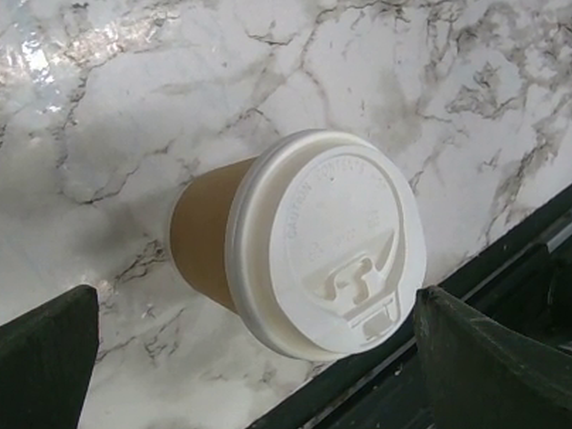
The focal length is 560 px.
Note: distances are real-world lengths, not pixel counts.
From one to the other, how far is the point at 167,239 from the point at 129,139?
0.169ft

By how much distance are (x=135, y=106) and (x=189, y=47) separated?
0.04 m

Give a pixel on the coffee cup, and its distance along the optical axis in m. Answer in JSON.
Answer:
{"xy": [203, 245], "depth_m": 0.224}

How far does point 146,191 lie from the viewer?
264 mm

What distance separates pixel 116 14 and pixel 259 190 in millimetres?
123

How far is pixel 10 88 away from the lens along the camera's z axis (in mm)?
227

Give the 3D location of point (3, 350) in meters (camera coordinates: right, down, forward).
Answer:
(-0.051, 0.024, 0.098)

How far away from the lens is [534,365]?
9.0cm

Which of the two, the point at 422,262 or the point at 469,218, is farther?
the point at 469,218

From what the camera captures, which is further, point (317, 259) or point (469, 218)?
point (469, 218)

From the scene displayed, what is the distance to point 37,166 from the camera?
0.768ft

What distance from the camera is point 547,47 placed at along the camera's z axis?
0.48m

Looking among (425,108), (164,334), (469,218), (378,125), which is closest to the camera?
(164,334)

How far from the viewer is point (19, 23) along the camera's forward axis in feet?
0.75

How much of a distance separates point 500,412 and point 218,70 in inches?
9.10

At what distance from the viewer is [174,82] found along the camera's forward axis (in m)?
0.27

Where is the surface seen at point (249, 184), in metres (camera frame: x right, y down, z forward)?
(-0.013, -0.010, 0.193)

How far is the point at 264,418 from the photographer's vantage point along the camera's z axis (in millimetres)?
316
